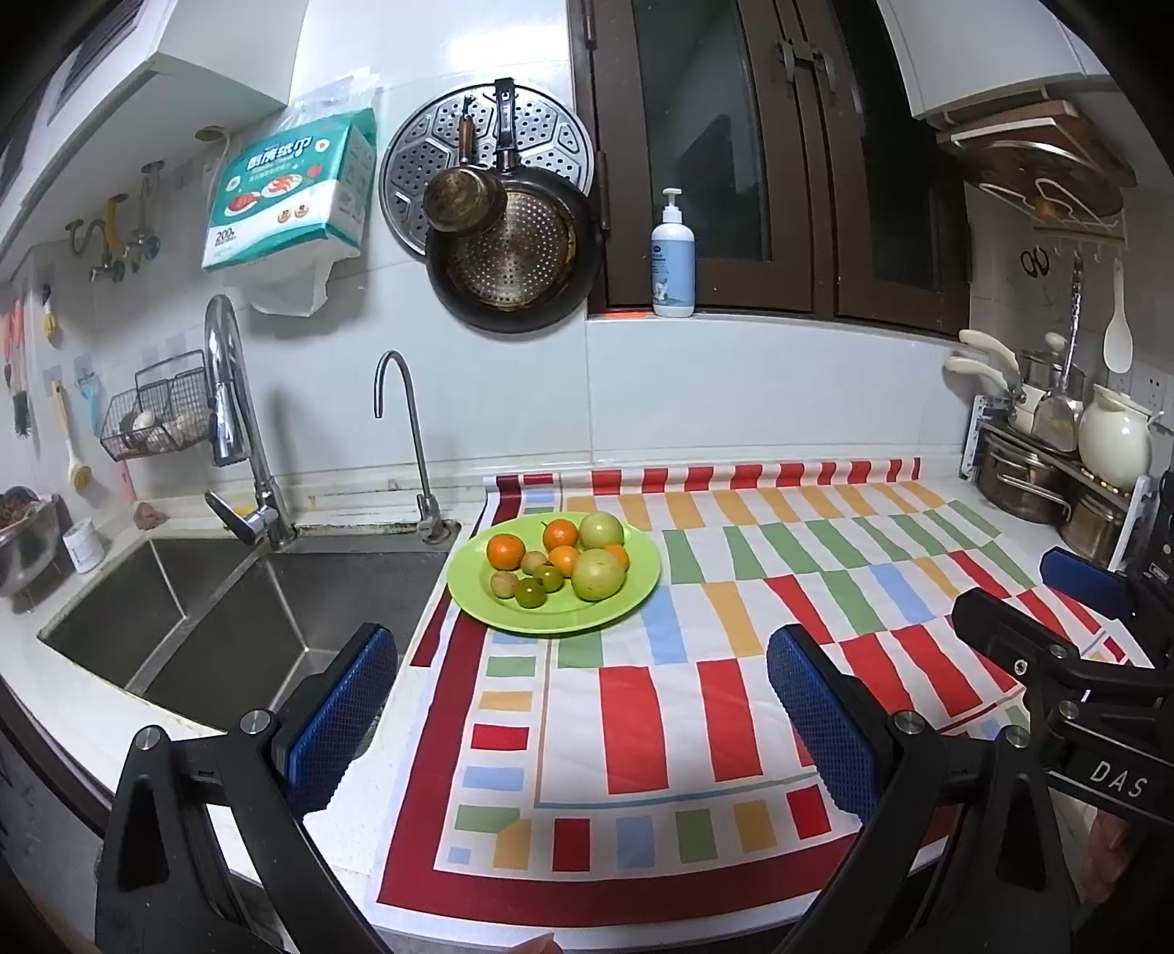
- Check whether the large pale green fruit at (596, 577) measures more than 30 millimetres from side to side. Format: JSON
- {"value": true}
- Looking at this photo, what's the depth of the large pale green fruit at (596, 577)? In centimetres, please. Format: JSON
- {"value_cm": 40.6}
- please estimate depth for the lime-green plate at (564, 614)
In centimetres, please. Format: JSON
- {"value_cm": 40.0}
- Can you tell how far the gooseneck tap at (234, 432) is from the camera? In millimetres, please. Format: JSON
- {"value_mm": 350}
